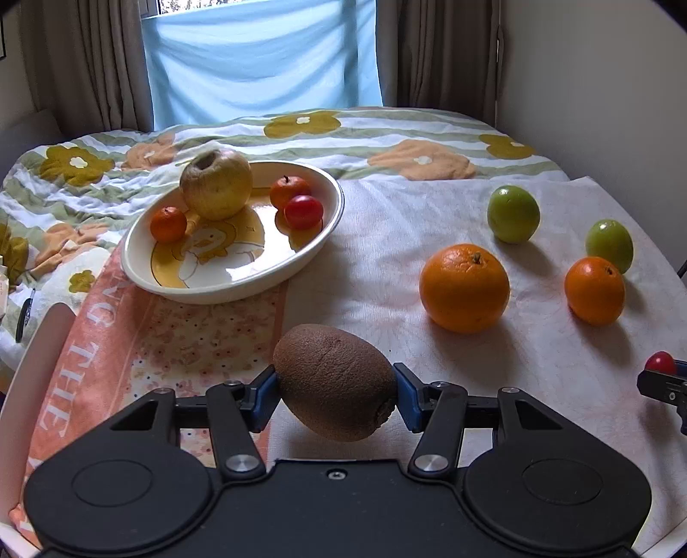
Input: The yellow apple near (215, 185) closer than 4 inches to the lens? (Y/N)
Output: N.
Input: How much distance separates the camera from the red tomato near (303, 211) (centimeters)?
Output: 25.9 centimeters.
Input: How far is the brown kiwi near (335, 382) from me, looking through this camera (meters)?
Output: 0.119 meters.
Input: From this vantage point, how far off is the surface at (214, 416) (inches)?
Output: 3.2 inches.
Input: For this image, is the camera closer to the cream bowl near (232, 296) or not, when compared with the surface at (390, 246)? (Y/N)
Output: Y.
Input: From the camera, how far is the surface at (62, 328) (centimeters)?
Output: 19.5 centimeters.
